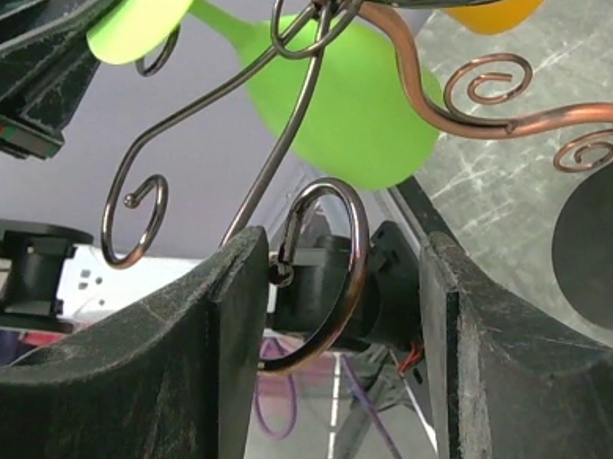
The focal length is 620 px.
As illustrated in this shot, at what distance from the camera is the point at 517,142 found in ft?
1.704

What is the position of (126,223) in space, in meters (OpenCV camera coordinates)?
(-0.222, -0.008, 0.796)

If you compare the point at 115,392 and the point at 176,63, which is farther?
the point at 176,63

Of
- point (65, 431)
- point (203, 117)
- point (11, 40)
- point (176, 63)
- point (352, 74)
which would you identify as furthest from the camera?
point (203, 117)

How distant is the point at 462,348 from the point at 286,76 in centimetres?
21.5

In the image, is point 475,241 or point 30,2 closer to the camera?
point 30,2

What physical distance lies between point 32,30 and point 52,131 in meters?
0.050

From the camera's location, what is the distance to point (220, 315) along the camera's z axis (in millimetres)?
110

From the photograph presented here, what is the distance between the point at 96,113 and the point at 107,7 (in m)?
0.457

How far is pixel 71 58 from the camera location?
0.860 feet

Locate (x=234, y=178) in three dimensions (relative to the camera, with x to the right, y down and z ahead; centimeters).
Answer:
(-8.9, -6.5, 79.1)

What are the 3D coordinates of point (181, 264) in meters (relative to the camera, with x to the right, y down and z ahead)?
(-0.100, 0.027, 0.517)

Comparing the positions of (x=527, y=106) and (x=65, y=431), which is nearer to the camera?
(x=65, y=431)

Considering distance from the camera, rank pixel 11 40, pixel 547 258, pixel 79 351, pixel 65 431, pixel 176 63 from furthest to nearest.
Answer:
1. pixel 176 63
2. pixel 547 258
3. pixel 11 40
4. pixel 79 351
5. pixel 65 431

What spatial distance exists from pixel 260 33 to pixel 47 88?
9.3 centimetres

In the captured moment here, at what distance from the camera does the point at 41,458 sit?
0.058 m

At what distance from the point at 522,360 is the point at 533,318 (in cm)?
2.0

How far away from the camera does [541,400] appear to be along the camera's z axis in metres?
0.056

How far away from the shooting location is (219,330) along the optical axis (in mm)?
110

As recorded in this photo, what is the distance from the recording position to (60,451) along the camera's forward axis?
0.058 m

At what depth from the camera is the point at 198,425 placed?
10.1 cm

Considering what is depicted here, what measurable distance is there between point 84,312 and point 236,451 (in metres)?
0.435

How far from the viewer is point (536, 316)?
0.295 ft
